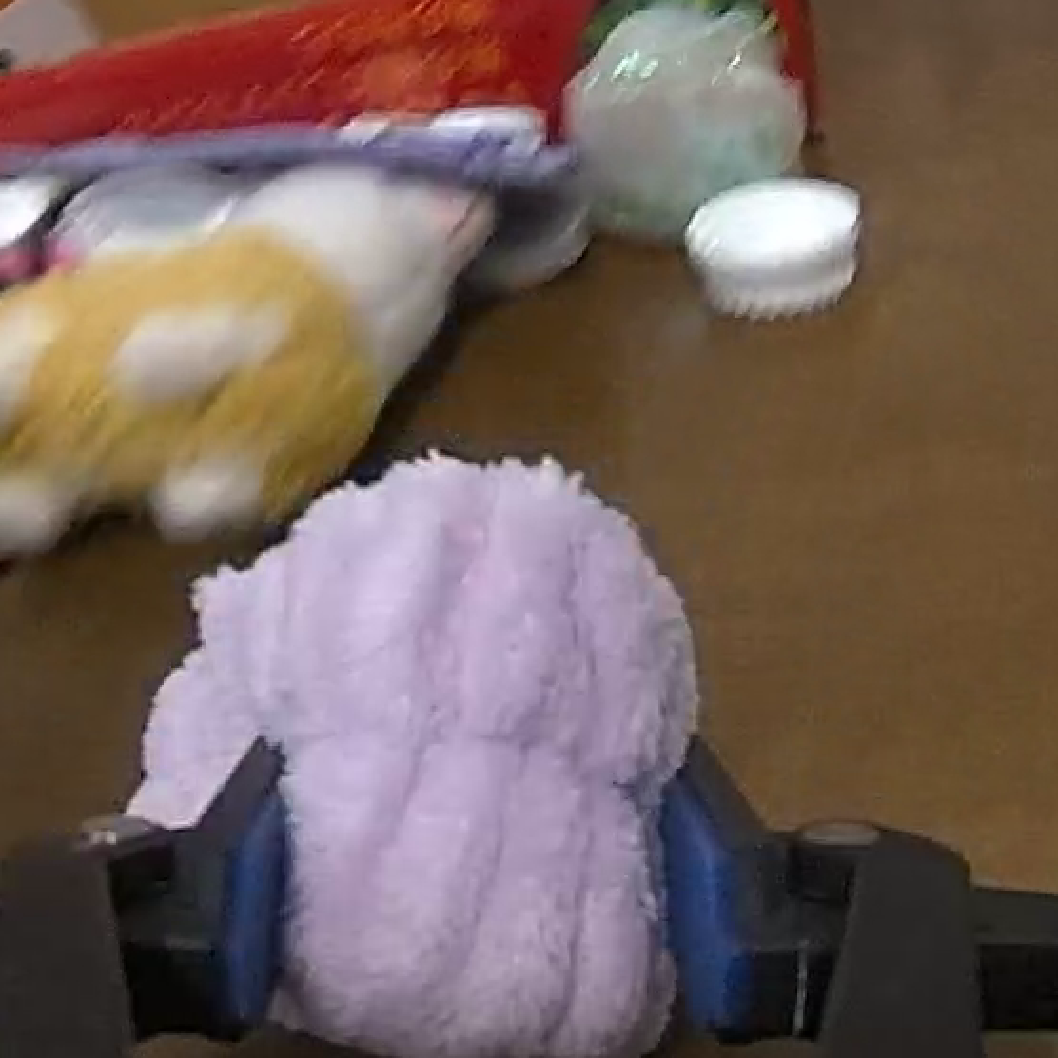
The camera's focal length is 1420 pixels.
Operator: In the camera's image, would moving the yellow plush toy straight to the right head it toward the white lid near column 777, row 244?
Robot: Yes.
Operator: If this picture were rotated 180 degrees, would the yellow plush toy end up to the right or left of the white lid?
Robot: Right.
